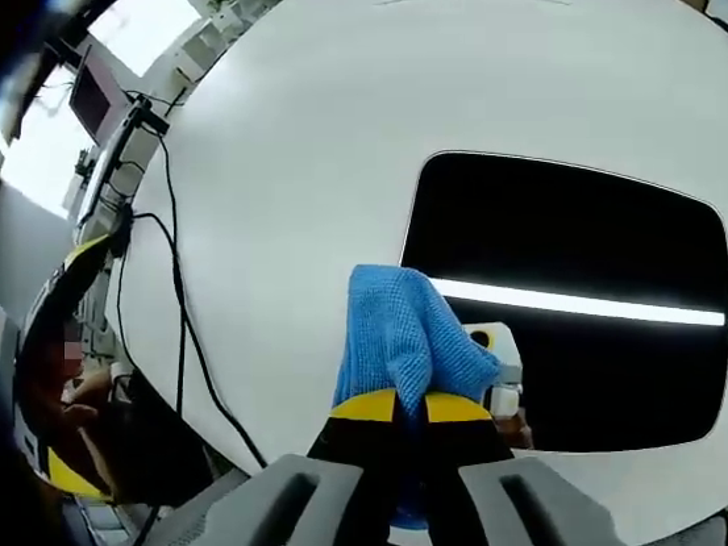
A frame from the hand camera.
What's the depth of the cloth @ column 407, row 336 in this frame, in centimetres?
Maybe 10.6 centimetres.

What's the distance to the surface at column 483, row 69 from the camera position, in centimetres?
That's 16.5 centimetres.

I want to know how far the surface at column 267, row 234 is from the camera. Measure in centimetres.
Maybe 19.7 centimetres.

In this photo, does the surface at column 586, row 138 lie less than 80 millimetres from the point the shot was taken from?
No.

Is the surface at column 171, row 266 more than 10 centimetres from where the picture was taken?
Yes.

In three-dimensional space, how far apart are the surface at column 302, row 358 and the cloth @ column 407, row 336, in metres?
About 0.082 metres apart.

